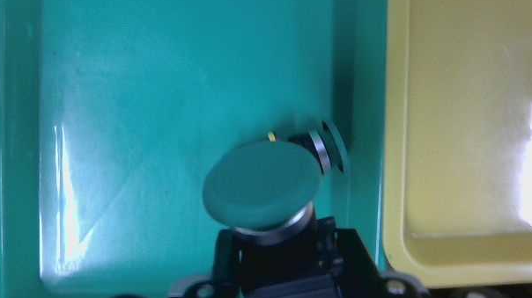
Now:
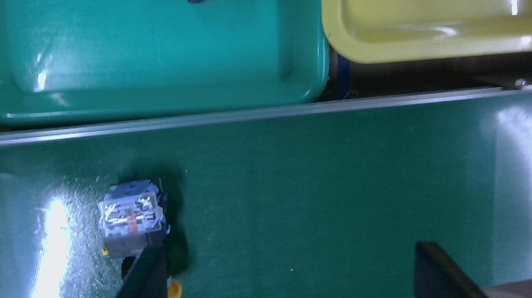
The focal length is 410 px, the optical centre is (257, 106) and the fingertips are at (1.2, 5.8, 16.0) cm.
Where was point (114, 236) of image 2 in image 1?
out of view
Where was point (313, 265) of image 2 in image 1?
out of view
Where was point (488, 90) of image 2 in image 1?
out of view
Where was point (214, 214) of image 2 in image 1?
out of view
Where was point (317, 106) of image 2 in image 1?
out of view
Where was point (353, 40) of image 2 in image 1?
[416, 263]
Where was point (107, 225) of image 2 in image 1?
out of view
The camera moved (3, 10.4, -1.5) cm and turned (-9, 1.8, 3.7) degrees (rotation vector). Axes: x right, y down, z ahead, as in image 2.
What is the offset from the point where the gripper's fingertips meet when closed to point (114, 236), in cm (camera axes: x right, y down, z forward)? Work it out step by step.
Same point in image 1: out of view, so can't triangulate
Depth: about 24.8 cm
Right of the camera = (x - centre x) * depth / focal length = (114 - 257) * 24.8 / 410 = -8.6 cm
Down from the camera = (y - centre y) * depth / focal length = (236 - 106) * 24.8 / 410 = 7.9 cm
From the fingertips = (right, down, depth) - fingertips = (-8.6, 7.9, 24.8) - (1.2, 5.8, 16.0) = (-9.8, 2.1, 8.8) cm
Between the fingers? no
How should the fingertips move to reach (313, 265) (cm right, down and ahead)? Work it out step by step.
Same point in image 1: out of view, so can't triangulate
Depth: about 28.5 cm
Right of the camera = (x - centre x) * depth / focal length = (313 - 257) * 28.5 / 410 = 3.9 cm
Down from the camera = (y - centre y) * depth / focal length = (265 - 106) * 28.5 / 410 = 11.1 cm
From the fingertips = (right, down, depth) - fingertips = (3.9, 11.1, 28.5) - (1.2, 5.8, 16.0) = (2.7, 5.3, 12.5) cm
Between the fingers? no
